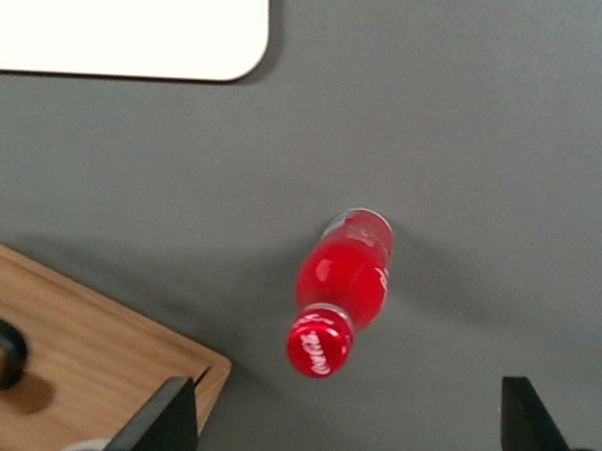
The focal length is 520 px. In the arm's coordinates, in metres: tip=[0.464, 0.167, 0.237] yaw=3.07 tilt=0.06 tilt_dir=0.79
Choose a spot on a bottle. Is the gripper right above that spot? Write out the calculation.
Bottle: at (340, 292)
Where the gripper would land: (370, 254)
Error right in the picture ≈ -0.013 m
Error up in the picture ≈ -0.011 m
Picture right, in the arm's axes = (cos(yaw), sin(yaw)) = (cos(3.07), sin(3.07)) = (-0.997, 0.072)
Picture up, in the arm's axes = (-sin(yaw), cos(yaw)) = (-0.072, -0.997)
Move = error right * picture right + error up * picture up = -0.013 * (-0.997, 0.072) + (-0.011) * (-0.072, -0.997) = (0.014, 0.010) m
Goal = tip + move = (0.464, 0.167) + (0.014, 0.010) = (0.478, 0.177) m
Distance to move = sqrt(0.014^2 + 0.010^2) = 0.017 m
Lined up (within 0.02 m)? 0.017 < 0.02, so yes
